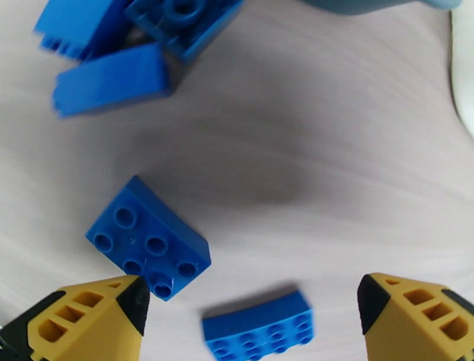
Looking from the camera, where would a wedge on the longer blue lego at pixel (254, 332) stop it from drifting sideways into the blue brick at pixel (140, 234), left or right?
left
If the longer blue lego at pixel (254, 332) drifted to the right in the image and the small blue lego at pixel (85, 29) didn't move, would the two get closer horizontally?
no
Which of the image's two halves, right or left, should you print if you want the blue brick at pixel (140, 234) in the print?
left
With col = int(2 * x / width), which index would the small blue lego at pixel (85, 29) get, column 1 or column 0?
column 0
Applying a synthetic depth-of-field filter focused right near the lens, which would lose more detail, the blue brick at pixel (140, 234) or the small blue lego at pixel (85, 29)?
the blue brick
